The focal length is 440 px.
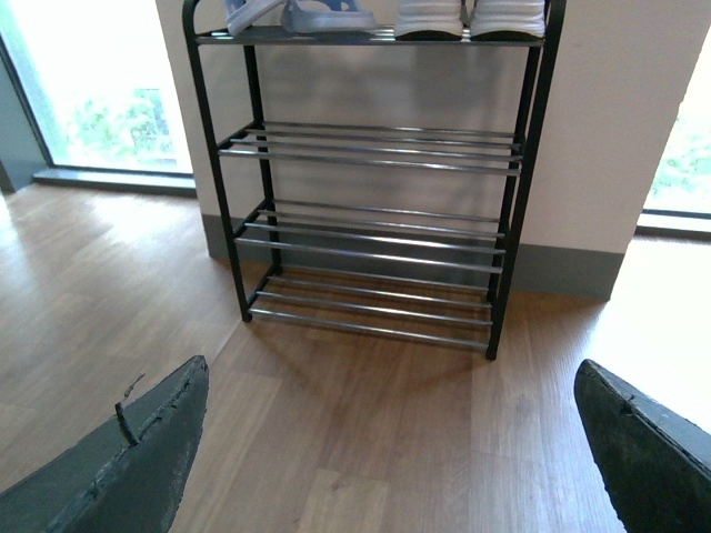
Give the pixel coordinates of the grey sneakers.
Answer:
[506, 19]

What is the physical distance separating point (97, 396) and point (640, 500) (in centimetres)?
91.1

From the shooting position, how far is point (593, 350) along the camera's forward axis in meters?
0.84

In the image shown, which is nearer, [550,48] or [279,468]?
[550,48]

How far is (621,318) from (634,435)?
0.98 m

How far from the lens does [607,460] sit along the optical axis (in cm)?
8.8

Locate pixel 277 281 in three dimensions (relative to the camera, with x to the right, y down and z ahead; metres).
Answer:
(-0.190, 0.023, 1.069)

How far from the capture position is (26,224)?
1.36m

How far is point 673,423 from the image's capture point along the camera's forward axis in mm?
76

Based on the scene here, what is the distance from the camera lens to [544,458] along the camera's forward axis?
66.2cm

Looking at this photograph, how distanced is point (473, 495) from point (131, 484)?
0.65 meters

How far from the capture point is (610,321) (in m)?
0.91

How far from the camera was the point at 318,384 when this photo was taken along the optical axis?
2.619 ft

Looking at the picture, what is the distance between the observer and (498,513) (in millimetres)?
597

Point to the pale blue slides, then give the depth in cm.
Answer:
(297, 17), 60.1 cm

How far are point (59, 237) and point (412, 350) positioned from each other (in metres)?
1.10

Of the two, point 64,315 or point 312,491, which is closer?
point 312,491

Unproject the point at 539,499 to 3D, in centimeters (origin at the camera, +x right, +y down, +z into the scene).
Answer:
(25.5, 31.6, 61.0)

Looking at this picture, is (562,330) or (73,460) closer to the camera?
(73,460)
